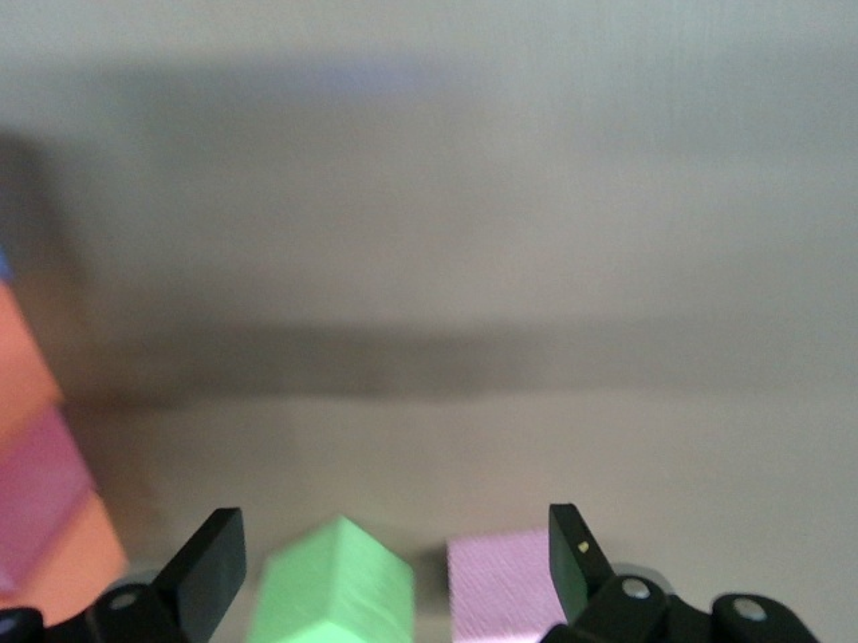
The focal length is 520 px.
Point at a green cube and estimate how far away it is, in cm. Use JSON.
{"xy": [335, 588], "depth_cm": 24.7}
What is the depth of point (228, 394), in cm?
24.1
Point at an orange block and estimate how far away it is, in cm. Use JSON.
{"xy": [85, 561], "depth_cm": 26.9}
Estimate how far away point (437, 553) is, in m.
0.299
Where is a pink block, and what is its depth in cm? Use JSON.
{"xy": [504, 602], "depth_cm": 25.5}
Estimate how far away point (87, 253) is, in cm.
20.6
